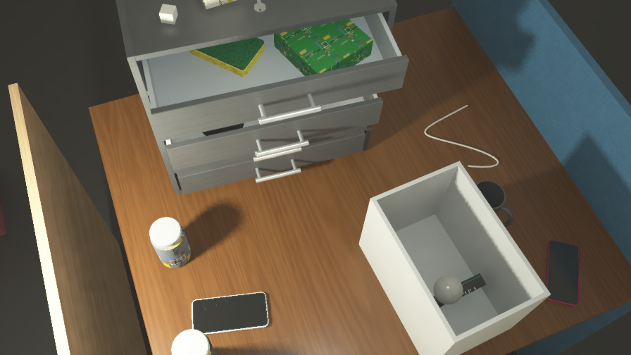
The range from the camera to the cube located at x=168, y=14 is 97.5 cm.
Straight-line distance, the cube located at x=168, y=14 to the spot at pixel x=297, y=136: 35.2 cm.
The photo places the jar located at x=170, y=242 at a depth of 117.3 cm.
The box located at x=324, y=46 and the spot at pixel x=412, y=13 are 183.2 cm apart.
